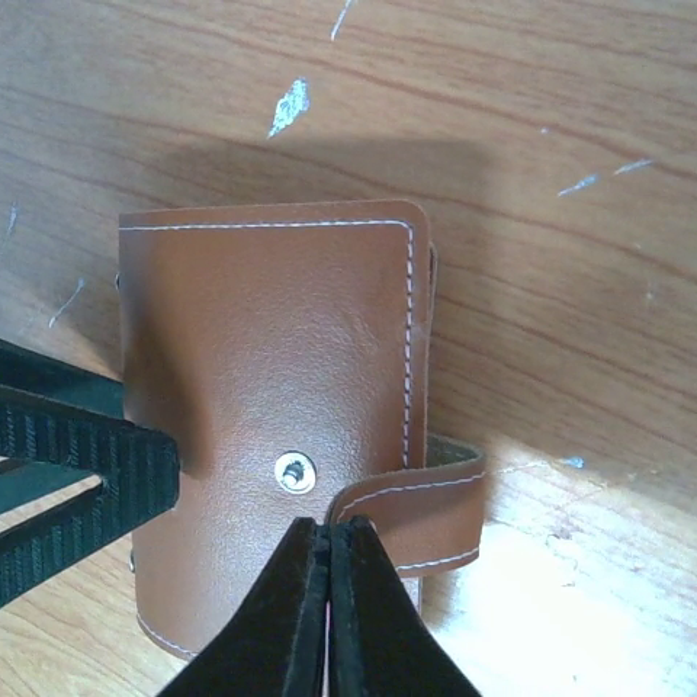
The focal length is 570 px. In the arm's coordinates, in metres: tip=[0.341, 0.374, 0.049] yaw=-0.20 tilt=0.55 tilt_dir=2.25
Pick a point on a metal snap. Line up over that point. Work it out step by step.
Metal snap: at (294, 471)
Going straight down, the gripper lands at: (403, 471)
Gap right in the image ~ -0.014 m
Gap up in the image ~ 0.005 m
Image right, in the arm's axes = (cos(yaw), sin(yaw)) = (cos(-0.20), sin(-0.20)) = (0.980, -0.199)
Image up, in the arm's axes = (-sin(yaw), cos(yaw)) = (0.199, 0.980)
Move = gap right * image right + gap up * image up = -0.014 * (0.980, -0.199) + 0.005 * (0.199, 0.980) = (-0.013, 0.008) m
Target = tip + move = (0.341, 0.374) + (-0.013, 0.008) = (0.328, 0.382) m
Distance to move = sqrt((-0.013)**2 + 0.008**2) = 0.015 m
Lined up before moving (within 0.02 m)? 0.015 < 0.02, so yes
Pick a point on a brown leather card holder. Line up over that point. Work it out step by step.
Brown leather card holder: at (278, 320)
Going straight down, the gripper lands at: (403, 471)
Gap right in the image ~ -0.017 m
Gap up in the image ~ 0.035 m
Image right, in the arm's axes = (cos(yaw), sin(yaw)) = (cos(-0.20), sin(-0.20)) = (0.980, -0.199)
Image up, in the arm's axes = (-sin(yaw), cos(yaw)) = (0.199, 0.980)
Move = gap right * image right + gap up * image up = -0.017 * (0.980, -0.199) + 0.035 * (0.199, 0.980) = (-0.010, 0.038) m
Target = tip + move = (0.341, 0.374) + (-0.010, 0.038) = (0.331, 0.412) m
Distance to move = sqrt((-0.010)**2 + 0.038**2) = 0.039 m
Lined up before moving (within 0.02 m)? 0.039 >= 0.02, so no
